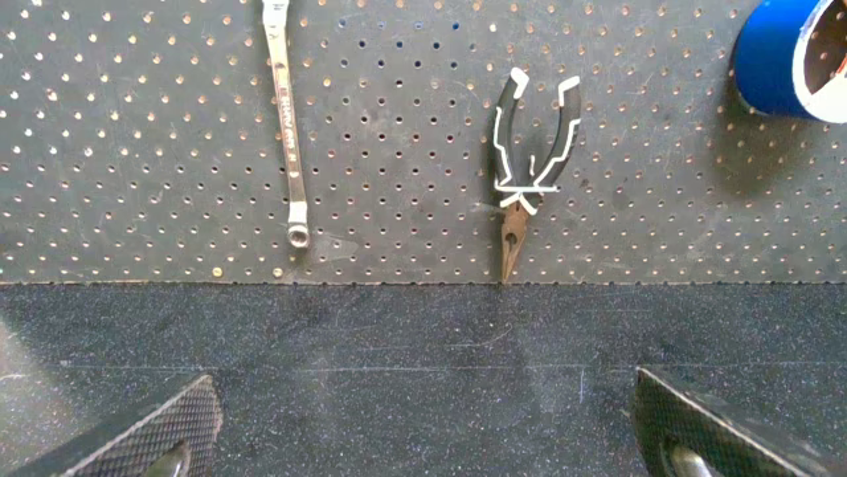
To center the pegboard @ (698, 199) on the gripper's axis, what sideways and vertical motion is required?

The gripper should go 21.9 centimeters right and 5.5 centimeters down.

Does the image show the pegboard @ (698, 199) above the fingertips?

Yes.

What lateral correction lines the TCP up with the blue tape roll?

22.3 centimeters right, more or less.

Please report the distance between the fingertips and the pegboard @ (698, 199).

It's 35.8 centimeters.

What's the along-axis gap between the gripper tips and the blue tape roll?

Something like 25.7 centimeters.

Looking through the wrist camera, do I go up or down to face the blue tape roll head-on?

Go up to aim at the blue tape roll.

